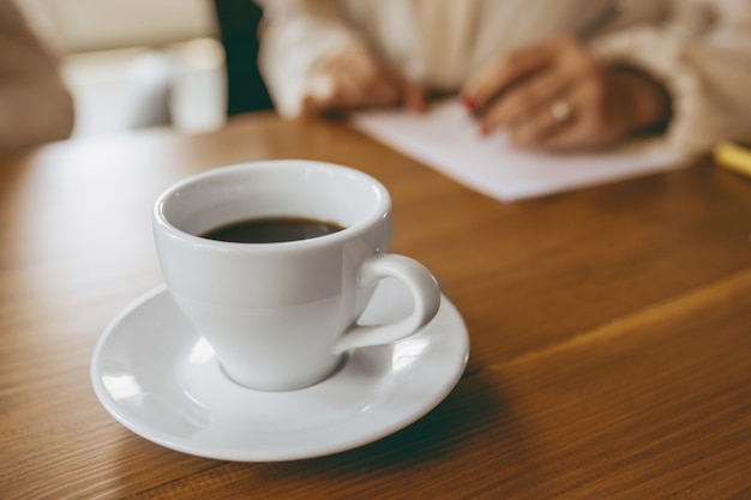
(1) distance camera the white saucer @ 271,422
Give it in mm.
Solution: 394 millimeters
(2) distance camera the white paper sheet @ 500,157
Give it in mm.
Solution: 723 millimeters
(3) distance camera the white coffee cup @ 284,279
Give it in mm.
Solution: 385 millimeters
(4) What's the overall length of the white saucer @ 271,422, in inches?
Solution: 5.8 inches
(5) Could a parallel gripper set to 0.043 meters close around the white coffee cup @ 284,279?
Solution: no
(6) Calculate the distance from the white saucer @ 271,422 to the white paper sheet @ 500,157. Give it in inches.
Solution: 14.9 inches
